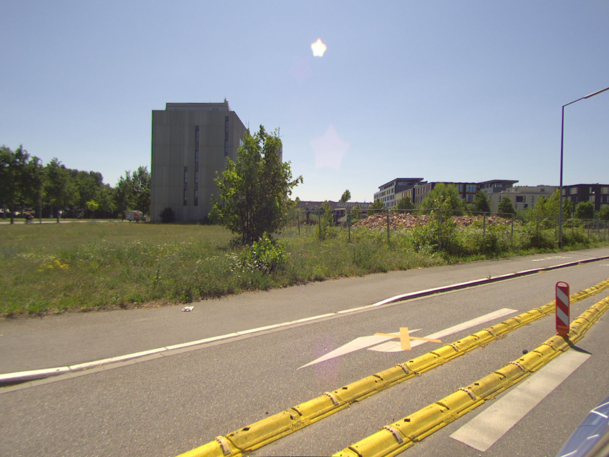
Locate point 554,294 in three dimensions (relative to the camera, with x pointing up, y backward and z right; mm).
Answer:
(-1388, -8330, 5455)

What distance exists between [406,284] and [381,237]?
9.89 meters

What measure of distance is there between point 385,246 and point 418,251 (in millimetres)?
1998

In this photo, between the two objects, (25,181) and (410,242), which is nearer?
(410,242)

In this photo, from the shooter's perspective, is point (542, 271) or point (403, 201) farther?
point (403, 201)

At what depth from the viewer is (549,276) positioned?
11.4m

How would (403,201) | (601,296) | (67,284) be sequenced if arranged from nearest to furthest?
(67,284)
(601,296)
(403,201)

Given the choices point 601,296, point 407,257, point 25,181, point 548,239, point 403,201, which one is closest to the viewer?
point 601,296

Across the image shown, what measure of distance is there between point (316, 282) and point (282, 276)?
91 cm

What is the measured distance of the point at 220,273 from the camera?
8.32 meters

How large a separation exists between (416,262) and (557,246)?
15266mm

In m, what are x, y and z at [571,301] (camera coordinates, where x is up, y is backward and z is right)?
(-1.36, -7.49, 5.22)

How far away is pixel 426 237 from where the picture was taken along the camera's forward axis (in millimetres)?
15032

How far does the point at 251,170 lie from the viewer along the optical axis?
15608 millimetres

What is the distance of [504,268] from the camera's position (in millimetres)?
12598

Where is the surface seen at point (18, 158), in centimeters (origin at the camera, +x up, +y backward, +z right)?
(912, -5024, -3853)

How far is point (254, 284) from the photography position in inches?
319

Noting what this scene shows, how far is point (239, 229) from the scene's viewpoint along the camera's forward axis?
53.8 ft

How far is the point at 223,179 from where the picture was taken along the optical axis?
16.1m

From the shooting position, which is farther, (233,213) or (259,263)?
(233,213)

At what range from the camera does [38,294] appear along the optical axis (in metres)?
6.47

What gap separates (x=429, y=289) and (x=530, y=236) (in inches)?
608

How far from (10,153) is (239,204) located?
52206 mm
